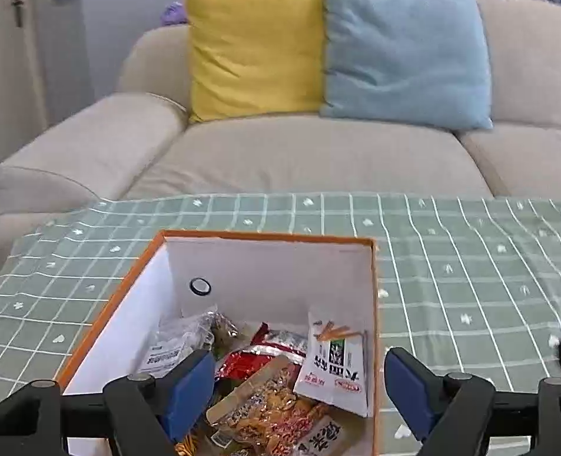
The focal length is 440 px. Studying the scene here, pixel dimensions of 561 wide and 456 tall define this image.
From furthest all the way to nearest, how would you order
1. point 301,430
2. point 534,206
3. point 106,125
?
1. point 106,125
2. point 534,206
3. point 301,430

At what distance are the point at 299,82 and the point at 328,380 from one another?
0.95 meters

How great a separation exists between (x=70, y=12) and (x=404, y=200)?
2564 millimetres

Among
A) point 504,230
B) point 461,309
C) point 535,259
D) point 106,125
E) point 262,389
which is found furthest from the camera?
point 106,125

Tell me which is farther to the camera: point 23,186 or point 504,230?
point 23,186

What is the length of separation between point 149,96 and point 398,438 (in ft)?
3.86

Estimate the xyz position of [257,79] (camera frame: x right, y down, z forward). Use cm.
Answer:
(-6.4, -40.3, 114.3)

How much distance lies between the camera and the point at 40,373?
1.359 ft

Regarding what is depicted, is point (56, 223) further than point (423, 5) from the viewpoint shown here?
No

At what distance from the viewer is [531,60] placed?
3.406 feet

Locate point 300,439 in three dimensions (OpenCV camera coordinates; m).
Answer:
(0.015, 0.167, 0.320)

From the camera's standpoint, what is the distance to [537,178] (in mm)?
778

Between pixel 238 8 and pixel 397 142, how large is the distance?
1.894ft

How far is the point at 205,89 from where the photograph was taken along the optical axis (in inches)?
46.18

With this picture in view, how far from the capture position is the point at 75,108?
8.625ft

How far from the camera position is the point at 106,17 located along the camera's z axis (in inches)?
55.89

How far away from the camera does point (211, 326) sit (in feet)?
1.36

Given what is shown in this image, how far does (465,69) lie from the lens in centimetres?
100.9

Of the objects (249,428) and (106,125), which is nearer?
(249,428)

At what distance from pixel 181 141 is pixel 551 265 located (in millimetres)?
858

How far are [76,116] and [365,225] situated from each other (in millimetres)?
826

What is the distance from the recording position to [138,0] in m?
1.38

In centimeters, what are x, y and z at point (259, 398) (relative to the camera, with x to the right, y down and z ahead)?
(-1.8, 14.4, 35.4)
